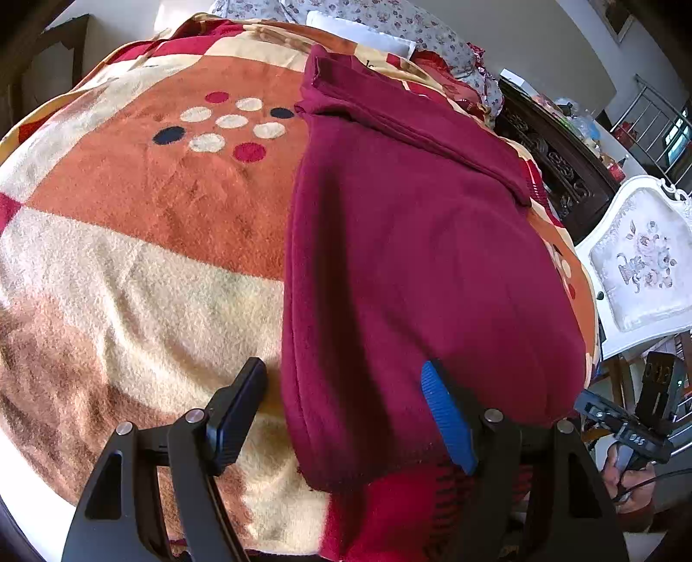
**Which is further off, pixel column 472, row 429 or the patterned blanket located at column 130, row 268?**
the patterned blanket located at column 130, row 268

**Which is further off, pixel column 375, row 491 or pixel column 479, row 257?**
pixel column 479, row 257

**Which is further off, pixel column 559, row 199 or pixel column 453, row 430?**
pixel column 559, row 199

